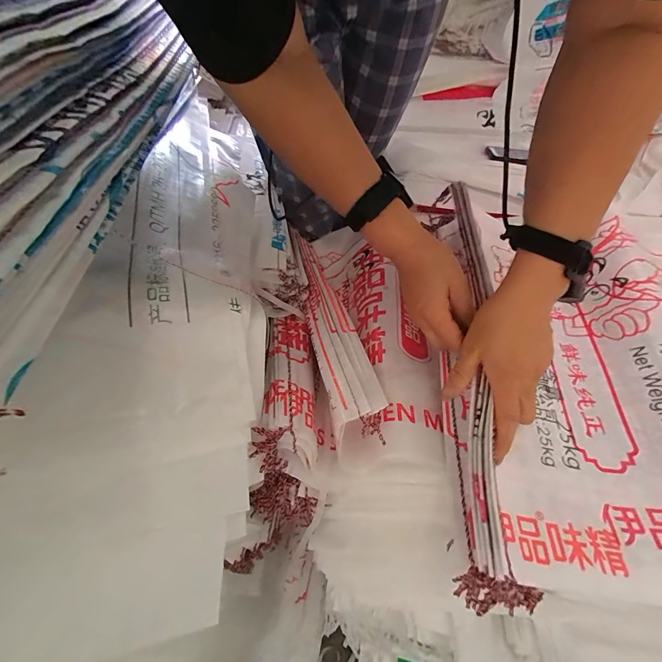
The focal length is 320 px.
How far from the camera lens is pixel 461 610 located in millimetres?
352

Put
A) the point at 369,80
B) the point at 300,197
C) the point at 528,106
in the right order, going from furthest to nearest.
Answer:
1. the point at 528,106
2. the point at 300,197
3. the point at 369,80

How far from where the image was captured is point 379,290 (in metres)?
0.525

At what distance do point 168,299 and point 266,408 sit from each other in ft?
0.507

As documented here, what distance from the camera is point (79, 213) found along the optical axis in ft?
0.673

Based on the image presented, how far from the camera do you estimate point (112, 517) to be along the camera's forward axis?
0.850 ft

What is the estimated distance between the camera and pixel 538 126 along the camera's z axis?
32.0 cm

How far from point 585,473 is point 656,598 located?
3.89 inches

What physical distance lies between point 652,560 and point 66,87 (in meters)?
0.608

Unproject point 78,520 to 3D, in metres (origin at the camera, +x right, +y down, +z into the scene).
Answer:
(-0.195, 0.147, 0.249)

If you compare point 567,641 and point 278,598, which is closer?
point 567,641

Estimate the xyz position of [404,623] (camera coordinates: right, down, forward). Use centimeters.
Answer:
(8.6, 34.3, 37.9)

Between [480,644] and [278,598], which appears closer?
[480,644]

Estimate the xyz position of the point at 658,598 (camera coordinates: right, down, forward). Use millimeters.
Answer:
(271, 221, 267)

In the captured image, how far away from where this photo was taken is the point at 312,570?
693 mm

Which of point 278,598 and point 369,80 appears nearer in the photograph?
point 369,80

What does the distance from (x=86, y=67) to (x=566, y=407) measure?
0.568 metres

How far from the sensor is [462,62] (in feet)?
2.652

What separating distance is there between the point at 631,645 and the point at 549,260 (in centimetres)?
37.2

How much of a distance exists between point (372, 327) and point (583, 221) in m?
0.271

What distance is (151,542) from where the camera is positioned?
10.64 inches

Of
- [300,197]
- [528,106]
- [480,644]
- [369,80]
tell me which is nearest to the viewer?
[480,644]

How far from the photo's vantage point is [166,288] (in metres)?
0.309
